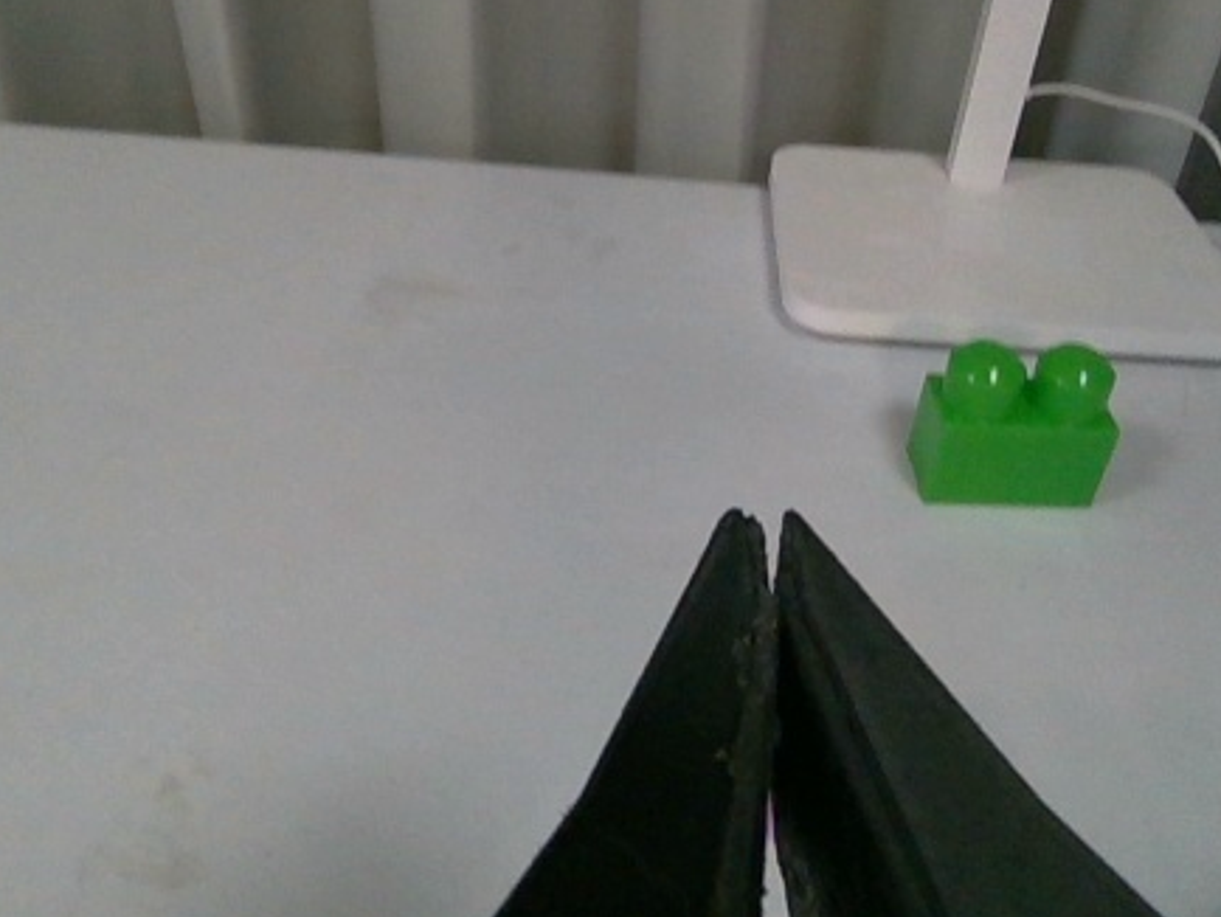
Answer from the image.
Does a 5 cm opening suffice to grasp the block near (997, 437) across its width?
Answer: no
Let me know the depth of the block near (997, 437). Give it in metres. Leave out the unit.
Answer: 0.392
